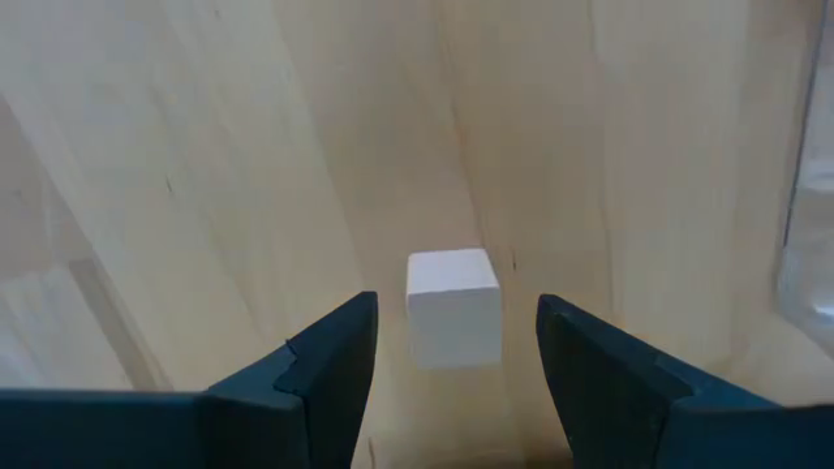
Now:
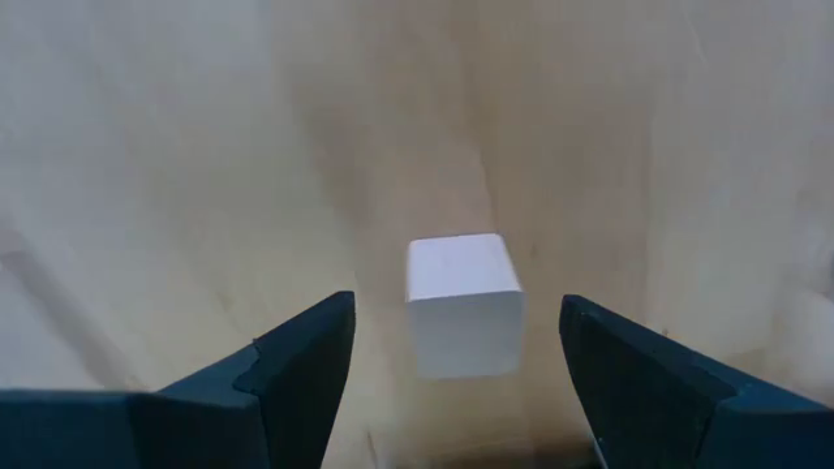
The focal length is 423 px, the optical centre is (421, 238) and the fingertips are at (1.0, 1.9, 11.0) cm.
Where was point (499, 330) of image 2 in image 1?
[483, 321]
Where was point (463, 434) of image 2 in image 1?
[459, 442]
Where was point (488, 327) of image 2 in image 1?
[474, 319]
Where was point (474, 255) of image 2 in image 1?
[462, 262]
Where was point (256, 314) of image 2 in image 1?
[275, 319]
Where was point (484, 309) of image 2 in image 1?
[470, 302]
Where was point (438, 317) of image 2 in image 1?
[431, 313]
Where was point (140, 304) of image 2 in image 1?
[178, 308]
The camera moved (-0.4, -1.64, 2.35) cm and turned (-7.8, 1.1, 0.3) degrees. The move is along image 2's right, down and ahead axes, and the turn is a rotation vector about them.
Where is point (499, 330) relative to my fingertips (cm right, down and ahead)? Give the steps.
In image 1: (483, 321)
Lens distortion: small
With the camera's turn undone = (483, 321) rotated by (7.8, -1.1, -0.3) degrees = (474, 262)
Parallax in y = 262 - 330 = -68 px
Pixels from centre = 262 - 238 = 24 px
Depth = (focal length * move down - pixels from centre * move ahead) / parallax = (423 * (-1.64) - 24 * 2.35) / (-68) = (-693.72 - 56.4) / (-68) = -750.12 / (-68) = 11.0 cm
Right of the camera = (x - centre x) * depth / focal length = (499 - 421) * 11.0 / 423 = 2.0 cm
Down from the camera = (y - centre y) * depth / focal length = (330 - 238) * 11.0 / 423 = 2.4 cm
Offset = (right, down, depth) - fingertips = (2.0, 2.4, 11.0) - (1.0, 1.9, 11.0) = (1.0, 0.5, 0.0) cm
Would closing now pinch that exact spot? yes
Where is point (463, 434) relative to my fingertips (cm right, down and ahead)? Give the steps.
In image 1: (459, 442)
Lens distortion: small
With the camera's turn undone = (459, 442) rotated by (7.8, -1.1, -0.3) degrees = (450, 375)
Parallax in y = 375 - 434 = -59 px
Pixels from centre = 375 - 238 = 137 px
Depth = (focal length * move down - pixels from centre * move ahead) / parallax = (423 * (-1.64) - 137 * 2.35) / (-59) = (-693.72 - 321.95) / (-59) = -1015.67 / (-59) = 17.2 cm
Right of the camera = (x - centre x) * depth / focal length = (463 - 421) * 17.2 / 423 = 1.7 cm
Down from the camera = (y - centre y) * depth / focal length = (434 - 238) * 17.2 / 423 = 8.0 cm
Offset = (right, down, depth) - fingertips = (1.7, 8.0, 17.2) - (1.0, 1.9, 11.0) = (0.7, 6.1, 6.2) cm
Would closing now pinch that exact spot? no
